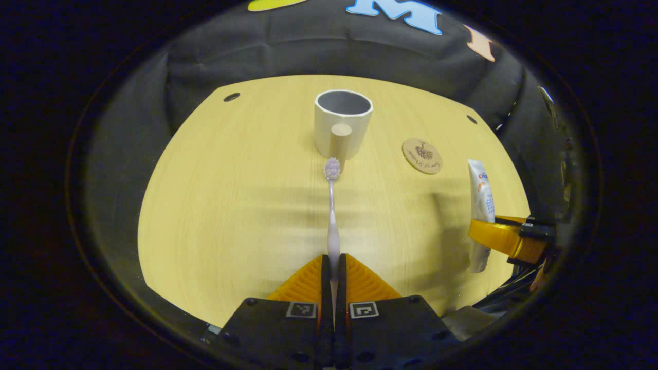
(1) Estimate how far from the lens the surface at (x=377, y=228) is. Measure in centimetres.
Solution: It's 22.5 centimetres away.
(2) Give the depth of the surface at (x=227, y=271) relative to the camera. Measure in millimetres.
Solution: About 175 millimetres from the camera.
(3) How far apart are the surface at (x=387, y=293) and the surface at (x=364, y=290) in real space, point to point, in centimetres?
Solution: About 1.4 centimetres.
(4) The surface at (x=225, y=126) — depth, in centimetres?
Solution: That's 31.8 centimetres.
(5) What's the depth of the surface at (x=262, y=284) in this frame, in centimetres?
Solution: Roughly 17.2 centimetres from the viewpoint.
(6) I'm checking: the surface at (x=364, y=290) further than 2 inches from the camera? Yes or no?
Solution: yes
